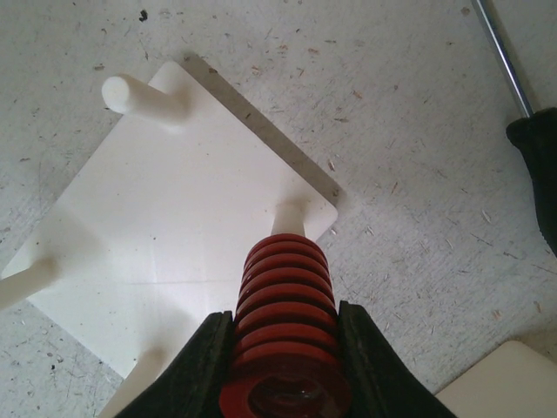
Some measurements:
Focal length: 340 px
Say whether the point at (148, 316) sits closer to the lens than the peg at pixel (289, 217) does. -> No.
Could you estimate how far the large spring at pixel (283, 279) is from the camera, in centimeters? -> About 9.5 cm from the camera.
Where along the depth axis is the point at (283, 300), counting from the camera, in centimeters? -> 8.9 cm.
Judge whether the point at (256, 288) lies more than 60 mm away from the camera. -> Yes.
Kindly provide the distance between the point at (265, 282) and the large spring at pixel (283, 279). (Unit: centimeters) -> Estimated: 0.5 cm.
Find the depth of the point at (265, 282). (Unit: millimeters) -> I'd say 96 mm.
